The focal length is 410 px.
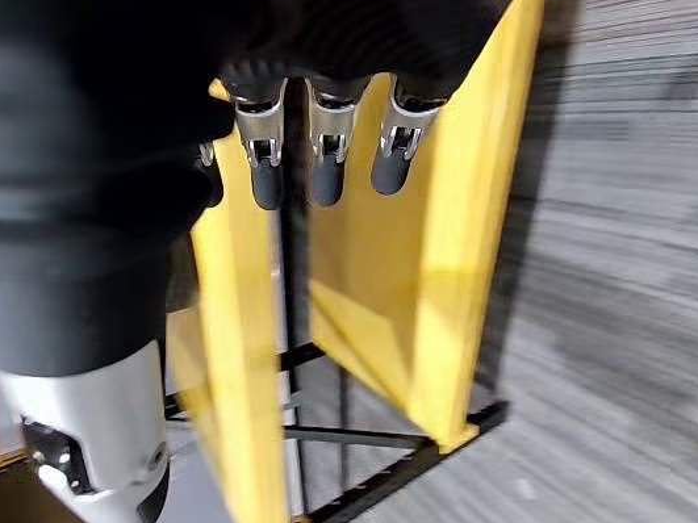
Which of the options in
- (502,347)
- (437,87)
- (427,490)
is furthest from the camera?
(427,490)

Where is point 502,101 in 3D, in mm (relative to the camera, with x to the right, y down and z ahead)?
(169, -177, 483)

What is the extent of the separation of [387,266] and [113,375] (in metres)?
0.632

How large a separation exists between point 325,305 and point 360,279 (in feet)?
0.481

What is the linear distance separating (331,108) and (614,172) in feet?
1.752

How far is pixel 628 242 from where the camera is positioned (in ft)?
1.815

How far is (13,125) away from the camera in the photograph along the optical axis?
42mm

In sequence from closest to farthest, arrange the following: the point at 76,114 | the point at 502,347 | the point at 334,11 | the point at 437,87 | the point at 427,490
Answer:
the point at 76,114
the point at 334,11
the point at 437,87
the point at 502,347
the point at 427,490

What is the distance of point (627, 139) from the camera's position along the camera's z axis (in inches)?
20.81

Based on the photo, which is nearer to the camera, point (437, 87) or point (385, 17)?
point (385, 17)

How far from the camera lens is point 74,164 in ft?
0.151

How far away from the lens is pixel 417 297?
0.649 meters

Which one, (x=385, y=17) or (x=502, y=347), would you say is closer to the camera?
(x=385, y=17)

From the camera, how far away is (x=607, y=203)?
561 millimetres

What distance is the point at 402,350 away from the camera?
0.708 metres

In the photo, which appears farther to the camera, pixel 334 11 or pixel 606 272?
pixel 606 272

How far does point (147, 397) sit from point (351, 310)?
0.734m

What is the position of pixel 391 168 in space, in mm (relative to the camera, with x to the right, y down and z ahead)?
(15, -34, 154)

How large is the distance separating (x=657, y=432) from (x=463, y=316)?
28.9 cm

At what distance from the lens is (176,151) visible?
5.5 centimetres

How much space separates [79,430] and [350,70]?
0.262 ft

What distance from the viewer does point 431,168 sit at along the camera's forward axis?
56.8cm

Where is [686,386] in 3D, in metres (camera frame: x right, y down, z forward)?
(0.411, 0.154, 0.539)
